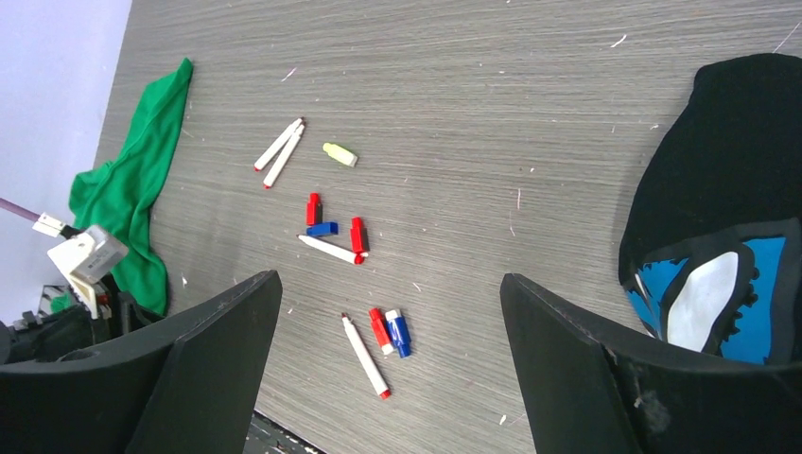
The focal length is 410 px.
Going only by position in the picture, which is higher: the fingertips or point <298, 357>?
the fingertips

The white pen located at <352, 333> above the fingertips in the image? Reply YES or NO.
NO

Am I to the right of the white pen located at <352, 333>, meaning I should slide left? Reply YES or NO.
YES

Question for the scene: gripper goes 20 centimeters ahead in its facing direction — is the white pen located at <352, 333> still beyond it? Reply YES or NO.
NO

